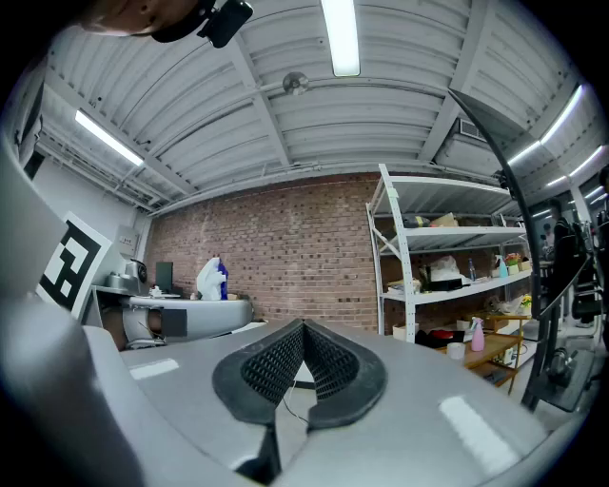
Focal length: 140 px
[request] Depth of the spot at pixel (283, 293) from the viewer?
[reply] Roughly 1.45 m.
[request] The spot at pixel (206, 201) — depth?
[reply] Somewhere near 2.09 m.
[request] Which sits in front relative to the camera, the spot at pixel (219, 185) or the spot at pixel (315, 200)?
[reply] That's the spot at pixel (315, 200).
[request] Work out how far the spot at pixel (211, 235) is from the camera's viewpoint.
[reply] It's about 1.86 m away.
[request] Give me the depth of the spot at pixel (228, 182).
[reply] That's 2.07 m.
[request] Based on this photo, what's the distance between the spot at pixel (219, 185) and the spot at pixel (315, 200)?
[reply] ~1.77 m
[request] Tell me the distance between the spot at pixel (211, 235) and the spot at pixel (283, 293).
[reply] My estimate is 1.35 m.
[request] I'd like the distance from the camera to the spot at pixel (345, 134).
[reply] Around 1.51 m.
